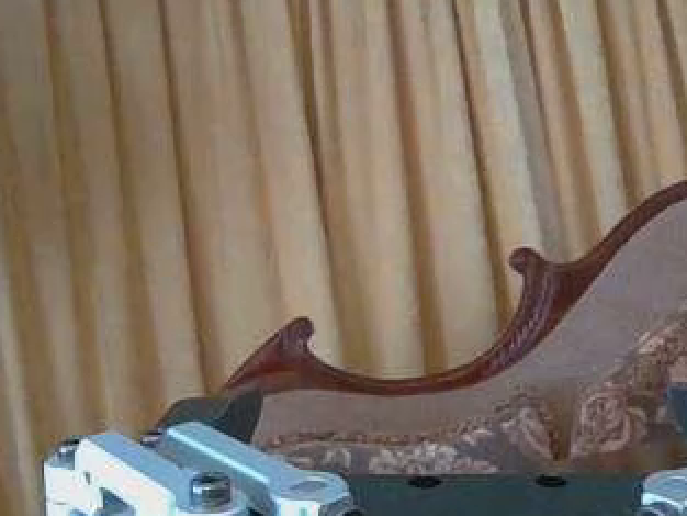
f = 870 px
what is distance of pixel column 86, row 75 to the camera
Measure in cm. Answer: 254.2
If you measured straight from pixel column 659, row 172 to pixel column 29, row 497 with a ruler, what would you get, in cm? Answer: 201.8
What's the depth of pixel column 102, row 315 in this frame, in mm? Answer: 2560
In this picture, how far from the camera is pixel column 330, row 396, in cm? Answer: 200.8
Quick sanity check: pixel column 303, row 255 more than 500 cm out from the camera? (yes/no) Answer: no
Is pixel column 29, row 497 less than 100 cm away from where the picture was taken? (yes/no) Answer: no
